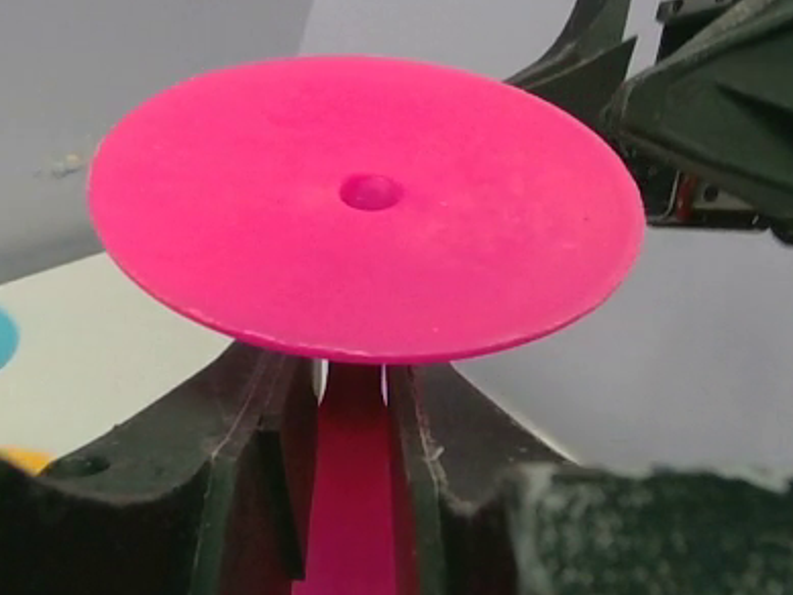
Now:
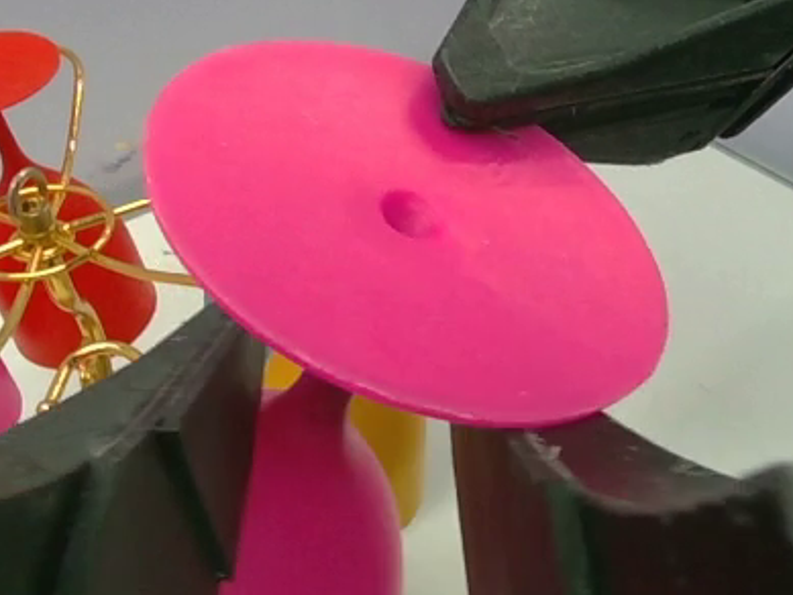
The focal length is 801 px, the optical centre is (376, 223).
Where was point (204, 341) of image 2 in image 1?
on the gripper
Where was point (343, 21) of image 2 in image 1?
[31, 174]
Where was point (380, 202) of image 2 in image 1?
moved
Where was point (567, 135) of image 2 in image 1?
moved
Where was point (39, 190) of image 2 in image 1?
out of view
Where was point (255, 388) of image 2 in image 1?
on the gripper
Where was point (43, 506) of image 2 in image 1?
on the gripper
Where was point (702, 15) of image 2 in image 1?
moved
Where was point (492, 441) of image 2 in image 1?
on the gripper
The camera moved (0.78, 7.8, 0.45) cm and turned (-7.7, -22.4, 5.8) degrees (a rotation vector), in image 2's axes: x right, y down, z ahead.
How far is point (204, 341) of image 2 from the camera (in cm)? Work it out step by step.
Match in image 1: it moves with the camera, so can't triangulate
Depth ≈ 11.6 cm
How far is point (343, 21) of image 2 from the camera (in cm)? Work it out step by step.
Match in image 1: (31, 174)
Lens distortion: small
Corrected for the turn = (31, 174) rotated by (7.7, 22.4, -5.8) degrees = (353, 90)
Disparity in y = 90 − 21 = 69 px
Pixels from centre = 90 − 223 = -133 px
Depth = (focal length × move down − pixels from centre × move ahead) / disparity = (801 × 7.8 − (-133) × 0.45) / 69 = (6247.8 − (-59.85)) / 69 = 6307.65 / 69 = 91.4 cm
